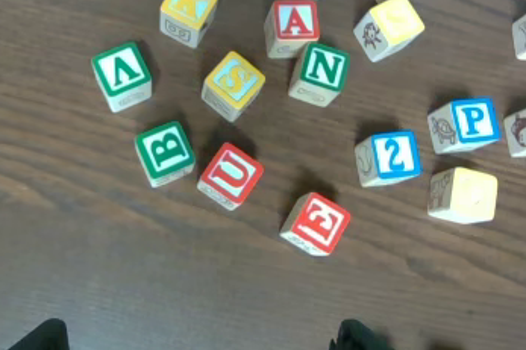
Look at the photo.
1. Distance check: which is farther from the gripper's fingertips, the red-edged block seen at (234,171) or the red-lettered cube seen at (291,28)?
The red-lettered cube.
2. If the goal is alignment with the yellow-faced cube seen at (463,188), is the correct sideways move for the gripper right or left?
Right.
3. Locate the yellow-topped cube seen at (187,9) first; is the red-lettered cube seen at (291,28) on its left or right side in the image?
Right.
4. If the robot picked up the yellow-topped cube seen at (187,9), which way would it have to carry it in the image to reach the yellow-faced cube seen at (463,188), down or up?
Down.
5. Will moving the gripper forward by 20 cm undershoot the yellow-topped cube seen at (187,9) at the fingertips? (Y/N)
Y.
